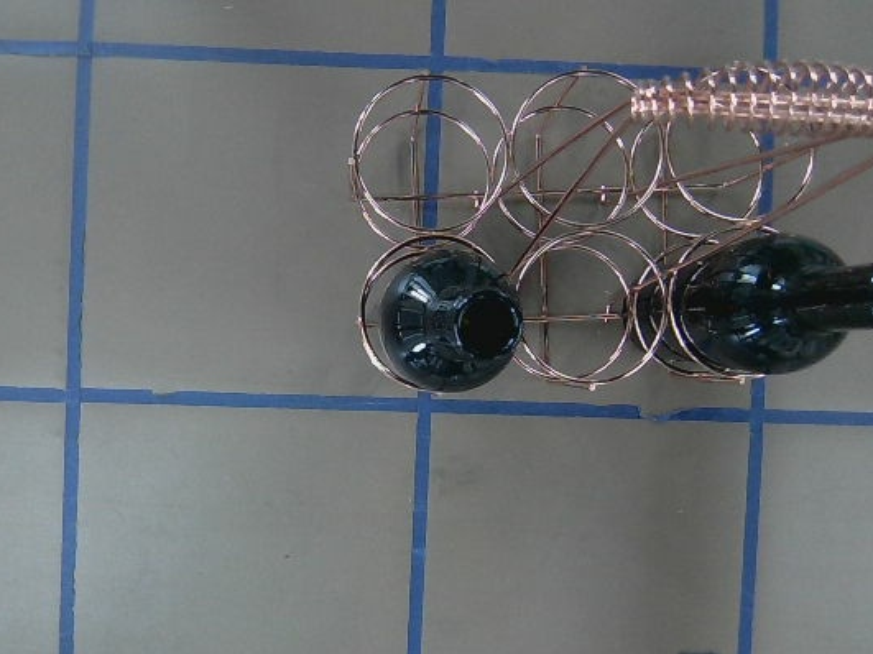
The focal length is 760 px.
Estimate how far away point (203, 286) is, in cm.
52.7
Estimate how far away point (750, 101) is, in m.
0.212
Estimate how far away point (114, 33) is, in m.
0.520
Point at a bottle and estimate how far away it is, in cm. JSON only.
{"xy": [452, 321], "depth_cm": 28.4}
